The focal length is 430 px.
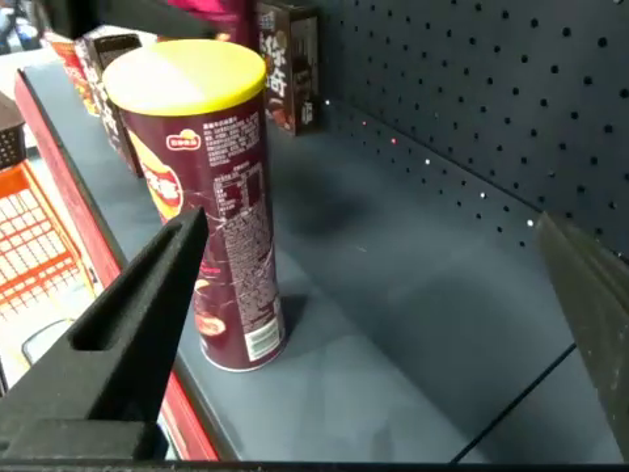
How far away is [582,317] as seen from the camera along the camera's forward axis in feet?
0.306

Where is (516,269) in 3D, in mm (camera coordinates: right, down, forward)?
(188, 31, 381)

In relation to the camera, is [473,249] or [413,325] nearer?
[413,325]

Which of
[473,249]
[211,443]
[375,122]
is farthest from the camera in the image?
[375,122]

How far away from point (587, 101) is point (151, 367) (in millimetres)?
318

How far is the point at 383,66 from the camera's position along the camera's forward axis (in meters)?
0.447

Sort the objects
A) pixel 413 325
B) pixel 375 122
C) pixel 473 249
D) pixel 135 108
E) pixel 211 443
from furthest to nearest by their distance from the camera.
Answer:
pixel 375 122 → pixel 473 249 → pixel 413 325 → pixel 211 443 → pixel 135 108

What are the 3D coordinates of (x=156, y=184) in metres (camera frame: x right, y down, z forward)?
(-0.076, -0.025, 0.211)

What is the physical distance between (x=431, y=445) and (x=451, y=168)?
257 mm

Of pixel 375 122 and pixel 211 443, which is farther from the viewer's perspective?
pixel 375 122

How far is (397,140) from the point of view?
18.42 inches

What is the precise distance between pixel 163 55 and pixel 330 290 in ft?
0.760

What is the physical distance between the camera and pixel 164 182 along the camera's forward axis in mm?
206

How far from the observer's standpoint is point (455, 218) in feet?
1.424

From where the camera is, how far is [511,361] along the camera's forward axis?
31.3 centimetres

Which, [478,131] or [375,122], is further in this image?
[375,122]

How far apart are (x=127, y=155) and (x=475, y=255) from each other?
405 millimetres

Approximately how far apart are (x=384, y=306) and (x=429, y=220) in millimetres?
128

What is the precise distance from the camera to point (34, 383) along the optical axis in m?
0.071

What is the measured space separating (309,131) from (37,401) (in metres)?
0.542

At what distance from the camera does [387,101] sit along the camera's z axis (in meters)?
0.461

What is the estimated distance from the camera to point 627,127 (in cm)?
26.5

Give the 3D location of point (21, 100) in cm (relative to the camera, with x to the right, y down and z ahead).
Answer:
(-49.4, -23.0, 74.9)
